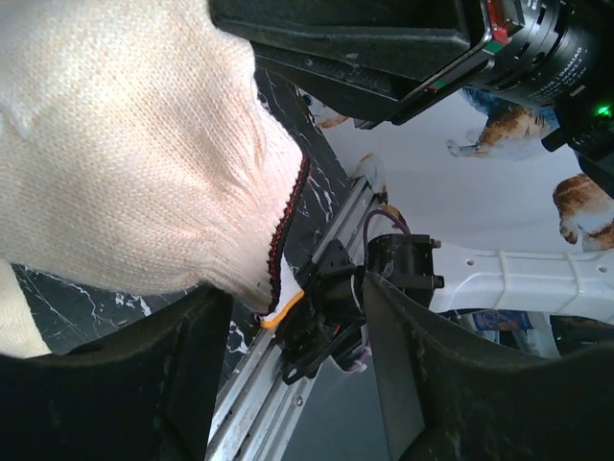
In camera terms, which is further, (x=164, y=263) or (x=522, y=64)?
(x=522, y=64)

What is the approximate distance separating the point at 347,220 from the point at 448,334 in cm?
52.2

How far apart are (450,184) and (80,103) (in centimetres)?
64.7

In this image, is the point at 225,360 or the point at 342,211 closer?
the point at 225,360

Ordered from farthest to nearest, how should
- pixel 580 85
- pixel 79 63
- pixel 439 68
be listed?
1. pixel 580 85
2. pixel 439 68
3. pixel 79 63

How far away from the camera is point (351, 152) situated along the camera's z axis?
68.3 centimetres

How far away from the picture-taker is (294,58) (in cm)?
12.0

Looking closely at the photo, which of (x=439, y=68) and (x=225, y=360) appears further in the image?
(x=225, y=360)

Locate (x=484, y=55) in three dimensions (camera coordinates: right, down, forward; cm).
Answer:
(6.3, -6.1, 12.7)

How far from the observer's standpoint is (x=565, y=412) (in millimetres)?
41

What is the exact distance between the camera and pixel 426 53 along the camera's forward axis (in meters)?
0.122

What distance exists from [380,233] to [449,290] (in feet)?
1.035

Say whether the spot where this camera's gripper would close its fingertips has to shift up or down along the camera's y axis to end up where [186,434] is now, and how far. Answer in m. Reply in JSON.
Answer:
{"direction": "down", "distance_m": 0.030}

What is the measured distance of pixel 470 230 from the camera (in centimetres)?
66.5

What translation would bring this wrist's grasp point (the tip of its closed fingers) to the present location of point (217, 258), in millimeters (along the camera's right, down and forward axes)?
(-21, -12, -51)

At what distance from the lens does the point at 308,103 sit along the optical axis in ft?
2.050

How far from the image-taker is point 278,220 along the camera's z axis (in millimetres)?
111

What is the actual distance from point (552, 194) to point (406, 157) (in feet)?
0.756

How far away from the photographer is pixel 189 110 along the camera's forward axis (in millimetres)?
91

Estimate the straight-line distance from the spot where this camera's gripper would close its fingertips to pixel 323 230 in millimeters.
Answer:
393

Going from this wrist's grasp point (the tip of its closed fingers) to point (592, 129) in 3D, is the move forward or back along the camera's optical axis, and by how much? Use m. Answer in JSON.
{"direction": "forward", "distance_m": 0.046}

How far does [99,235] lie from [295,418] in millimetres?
364

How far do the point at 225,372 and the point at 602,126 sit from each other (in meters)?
0.323

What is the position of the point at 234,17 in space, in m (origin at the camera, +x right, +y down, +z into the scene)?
(-0.018, -0.058, 0.100)

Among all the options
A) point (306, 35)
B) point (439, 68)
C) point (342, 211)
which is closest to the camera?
point (306, 35)

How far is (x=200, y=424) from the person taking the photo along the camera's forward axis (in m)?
0.104

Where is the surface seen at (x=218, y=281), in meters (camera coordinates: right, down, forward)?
(-0.022, 0.013, 0.104)
